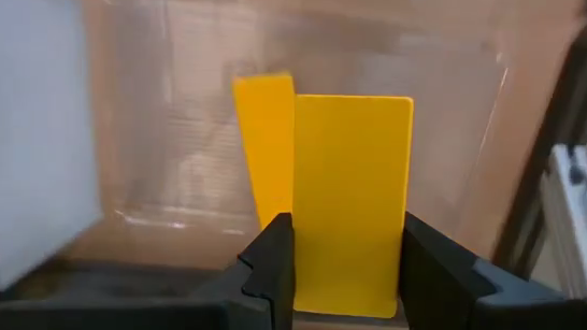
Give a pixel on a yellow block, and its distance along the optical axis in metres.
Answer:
(351, 188), 0.088 metres

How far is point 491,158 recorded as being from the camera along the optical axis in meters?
0.224

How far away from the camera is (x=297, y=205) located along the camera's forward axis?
91 millimetres

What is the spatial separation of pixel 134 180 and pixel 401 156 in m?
0.174

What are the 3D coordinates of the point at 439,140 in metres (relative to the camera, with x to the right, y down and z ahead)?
(0.092, -0.016, 0.216)

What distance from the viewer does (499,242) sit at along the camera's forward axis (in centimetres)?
24.7

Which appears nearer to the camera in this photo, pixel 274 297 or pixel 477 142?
pixel 274 297

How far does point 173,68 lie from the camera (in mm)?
190

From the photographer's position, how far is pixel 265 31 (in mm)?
187

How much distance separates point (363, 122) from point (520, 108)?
0.181 meters

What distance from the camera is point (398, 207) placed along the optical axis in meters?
0.087

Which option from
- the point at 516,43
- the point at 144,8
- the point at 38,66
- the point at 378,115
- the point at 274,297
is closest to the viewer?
the point at 274,297

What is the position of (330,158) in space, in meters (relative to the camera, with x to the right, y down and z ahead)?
(0.009, -0.002, 0.088)

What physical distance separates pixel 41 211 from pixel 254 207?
10.9 centimetres

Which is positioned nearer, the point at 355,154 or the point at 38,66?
the point at 355,154

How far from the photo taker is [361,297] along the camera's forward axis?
9.1cm

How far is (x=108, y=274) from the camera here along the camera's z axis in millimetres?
223

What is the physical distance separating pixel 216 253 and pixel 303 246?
0.155m
